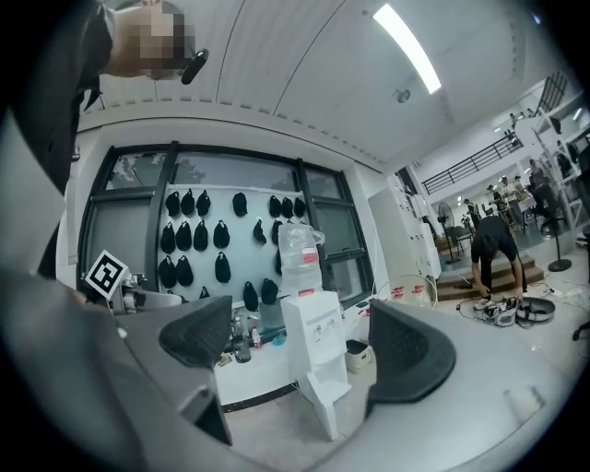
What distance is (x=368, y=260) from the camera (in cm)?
201.5

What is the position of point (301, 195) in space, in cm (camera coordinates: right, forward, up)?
(4.5, 183.6, 48.7)

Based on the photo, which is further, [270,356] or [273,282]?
[273,282]

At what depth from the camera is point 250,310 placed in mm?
1145

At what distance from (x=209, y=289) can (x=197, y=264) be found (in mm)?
256

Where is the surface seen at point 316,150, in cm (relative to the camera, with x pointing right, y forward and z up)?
(26.4, 185.0, 118.6)

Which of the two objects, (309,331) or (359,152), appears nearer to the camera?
(309,331)

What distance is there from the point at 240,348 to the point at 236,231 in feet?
3.377

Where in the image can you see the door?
(327, 405)

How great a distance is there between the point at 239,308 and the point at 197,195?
3.891 feet

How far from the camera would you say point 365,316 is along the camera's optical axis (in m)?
1.127

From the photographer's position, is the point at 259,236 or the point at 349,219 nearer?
the point at 259,236

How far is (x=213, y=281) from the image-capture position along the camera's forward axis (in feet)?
3.615

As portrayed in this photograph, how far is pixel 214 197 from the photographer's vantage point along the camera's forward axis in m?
1.297

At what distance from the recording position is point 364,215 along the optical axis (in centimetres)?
207.8

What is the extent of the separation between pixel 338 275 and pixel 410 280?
38.10 inches

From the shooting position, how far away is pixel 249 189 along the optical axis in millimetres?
1503

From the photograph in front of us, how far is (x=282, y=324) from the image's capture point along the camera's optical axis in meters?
1.287
